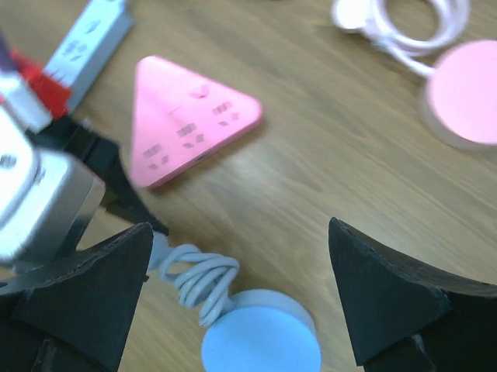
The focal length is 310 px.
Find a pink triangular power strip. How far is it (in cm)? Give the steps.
Pixel: (187, 115)
Edge pixels: (133, 120), (251, 128)
Size in pixels = √((251 - 133)² + (128 - 120)²) = 118 px
Actual size ≈ 12.1 cm
Distance from the camera = focal length · actual size / size in pixels = 310 · 12.1 / 118 = 31.8 cm
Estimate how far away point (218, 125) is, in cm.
30.8
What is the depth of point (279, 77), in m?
0.34
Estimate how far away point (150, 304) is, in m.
0.32
